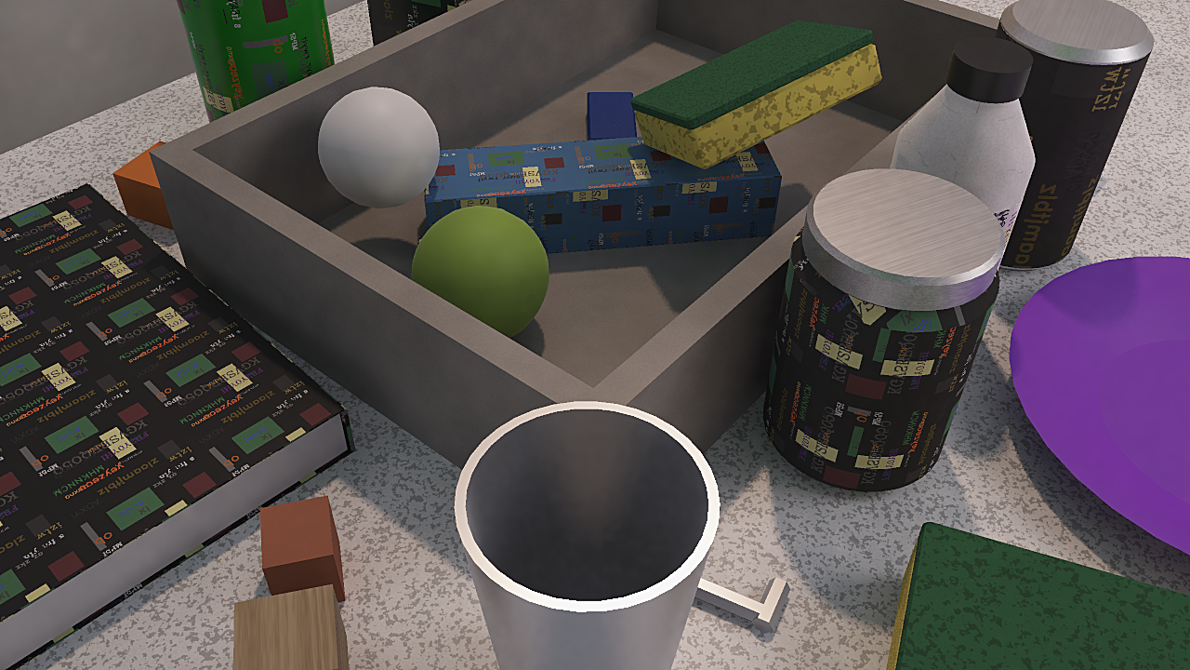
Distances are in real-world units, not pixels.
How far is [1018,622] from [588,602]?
0.534 ft

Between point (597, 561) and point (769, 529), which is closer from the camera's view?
point (597, 561)

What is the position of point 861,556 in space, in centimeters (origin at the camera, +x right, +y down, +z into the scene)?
(10.2, 8.5, 39.7)

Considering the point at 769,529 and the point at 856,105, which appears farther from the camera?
the point at 856,105

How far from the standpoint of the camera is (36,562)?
0.359m

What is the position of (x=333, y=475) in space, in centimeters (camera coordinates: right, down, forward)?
(-10.7, 5.7, 42.3)

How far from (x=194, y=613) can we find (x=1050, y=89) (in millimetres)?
414

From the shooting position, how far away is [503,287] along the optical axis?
43.9 cm

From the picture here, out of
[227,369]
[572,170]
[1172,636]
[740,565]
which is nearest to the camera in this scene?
[1172,636]

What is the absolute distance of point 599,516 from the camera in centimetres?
33.4

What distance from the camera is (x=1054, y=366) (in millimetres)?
458

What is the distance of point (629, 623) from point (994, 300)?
0.619ft

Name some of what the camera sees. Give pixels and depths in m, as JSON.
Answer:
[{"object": "box", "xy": [610, 193], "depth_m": 0.508}, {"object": "hex key", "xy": [746, 606], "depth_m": 0.372}]

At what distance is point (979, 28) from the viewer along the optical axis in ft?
1.868

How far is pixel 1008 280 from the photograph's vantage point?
522 millimetres

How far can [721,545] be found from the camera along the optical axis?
0.400 m

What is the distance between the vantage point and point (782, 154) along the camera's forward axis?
601 mm

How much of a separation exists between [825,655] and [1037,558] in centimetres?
8.0
